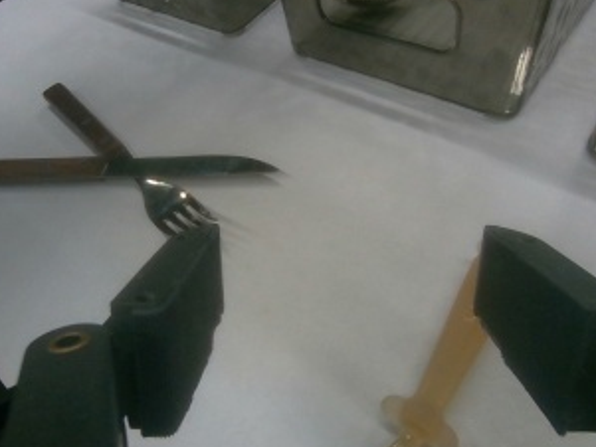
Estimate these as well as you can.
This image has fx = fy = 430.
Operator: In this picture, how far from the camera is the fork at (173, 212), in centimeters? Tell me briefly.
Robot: Around 22.8 cm.
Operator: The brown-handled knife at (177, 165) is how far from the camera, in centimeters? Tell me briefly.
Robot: The brown-handled knife at (177, 165) sits about 24.1 cm away.
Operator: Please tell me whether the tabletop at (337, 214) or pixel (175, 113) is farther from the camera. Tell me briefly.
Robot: Probably pixel (175, 113).
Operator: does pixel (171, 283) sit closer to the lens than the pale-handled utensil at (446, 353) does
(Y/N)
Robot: Y
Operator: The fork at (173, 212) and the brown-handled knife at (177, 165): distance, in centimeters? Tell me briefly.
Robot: Roughly 3.0 cm in a straight line.
